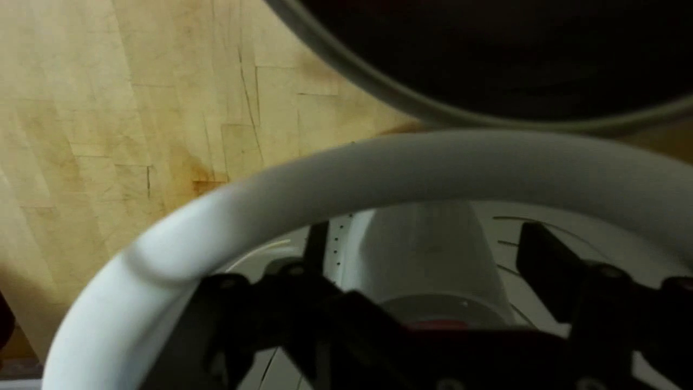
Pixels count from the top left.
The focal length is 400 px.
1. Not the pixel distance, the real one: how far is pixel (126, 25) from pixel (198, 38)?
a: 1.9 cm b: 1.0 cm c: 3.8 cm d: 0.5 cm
c: 3.8 cm
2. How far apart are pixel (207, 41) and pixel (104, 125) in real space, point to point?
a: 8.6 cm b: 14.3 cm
a: 8.6 cm
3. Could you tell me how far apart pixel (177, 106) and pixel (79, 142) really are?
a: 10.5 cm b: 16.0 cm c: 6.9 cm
c: 6.9 cm
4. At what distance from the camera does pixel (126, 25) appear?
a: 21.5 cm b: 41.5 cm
a: 21.5 cm
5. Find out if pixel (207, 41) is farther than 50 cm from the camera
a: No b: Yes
a: No
